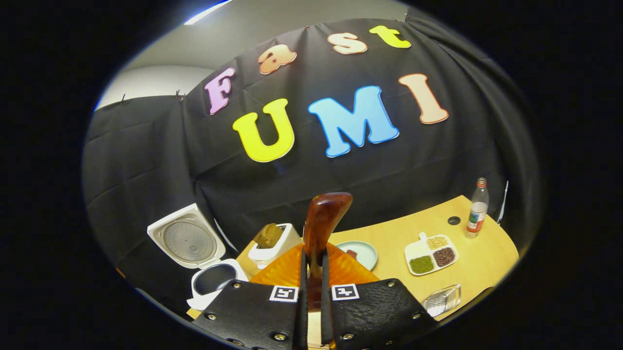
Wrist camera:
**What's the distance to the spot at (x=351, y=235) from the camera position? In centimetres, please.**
62.7 centimetres

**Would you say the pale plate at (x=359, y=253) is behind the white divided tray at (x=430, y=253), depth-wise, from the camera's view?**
yes

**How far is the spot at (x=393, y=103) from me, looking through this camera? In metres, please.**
0.577 metres

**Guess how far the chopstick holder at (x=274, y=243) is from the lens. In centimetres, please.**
45.5 centimetres

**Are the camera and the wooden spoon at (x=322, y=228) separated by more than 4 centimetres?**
yes

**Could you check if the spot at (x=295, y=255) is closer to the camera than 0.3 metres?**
yes

